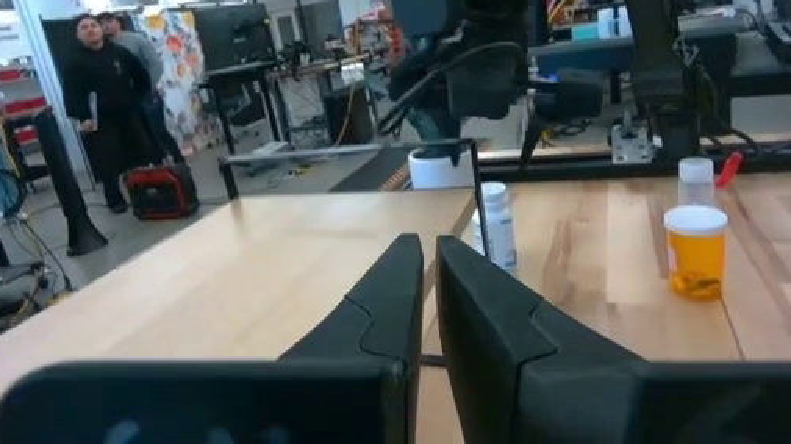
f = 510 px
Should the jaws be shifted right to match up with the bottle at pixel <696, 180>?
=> Yes.
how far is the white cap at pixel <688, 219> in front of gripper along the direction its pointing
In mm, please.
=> Roughly 223 mm.
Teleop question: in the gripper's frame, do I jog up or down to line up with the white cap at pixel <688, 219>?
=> Down.
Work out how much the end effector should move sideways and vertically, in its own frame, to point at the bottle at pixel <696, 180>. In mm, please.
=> 267 mm to the right; 108 mm down.
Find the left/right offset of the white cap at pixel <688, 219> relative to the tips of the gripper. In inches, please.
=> 8.0 in to the right.
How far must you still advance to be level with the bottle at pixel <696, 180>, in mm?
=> Roughly 320 mm.
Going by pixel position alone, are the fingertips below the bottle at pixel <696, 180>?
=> Yes.
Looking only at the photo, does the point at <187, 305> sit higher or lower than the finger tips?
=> Lower.
